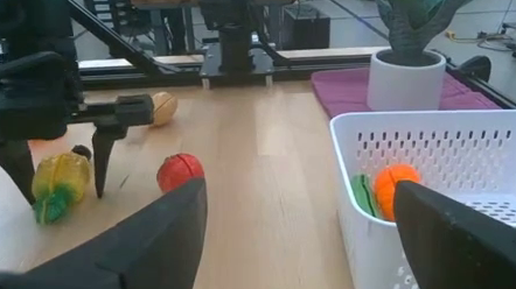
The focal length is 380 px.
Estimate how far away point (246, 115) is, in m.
0.55
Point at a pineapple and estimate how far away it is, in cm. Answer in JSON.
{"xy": [61, 181], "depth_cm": 35.4}
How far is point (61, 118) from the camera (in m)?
0.29
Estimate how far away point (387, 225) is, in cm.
20.8
